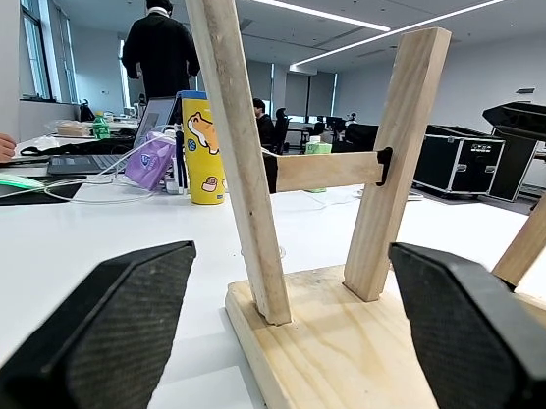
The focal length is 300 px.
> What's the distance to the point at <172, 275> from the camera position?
8.3cm.
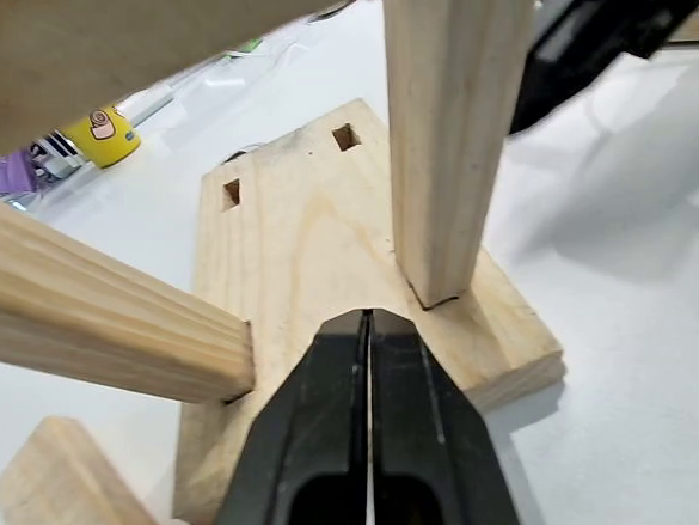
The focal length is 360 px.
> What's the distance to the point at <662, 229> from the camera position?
14.4cm.
